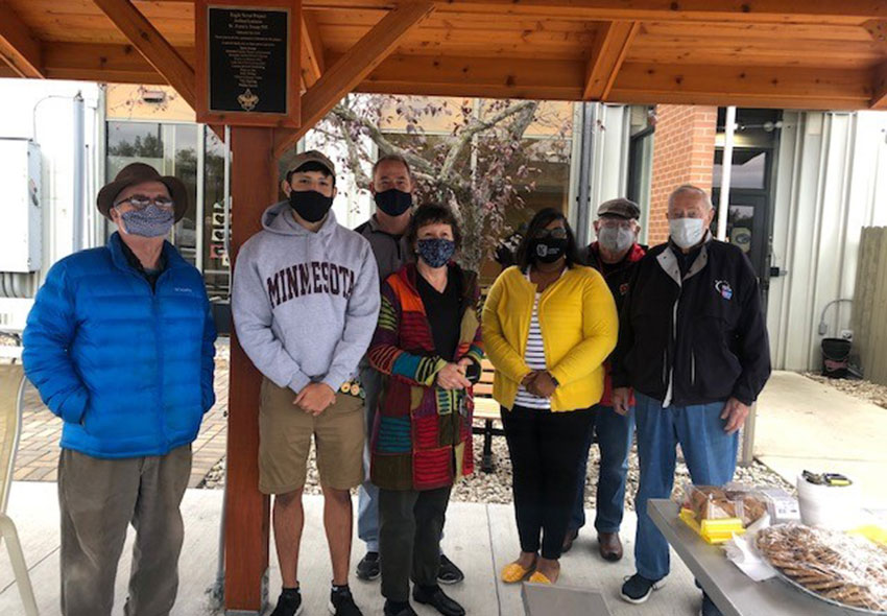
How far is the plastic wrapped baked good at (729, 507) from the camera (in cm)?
194.8
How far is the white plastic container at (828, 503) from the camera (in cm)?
182.2
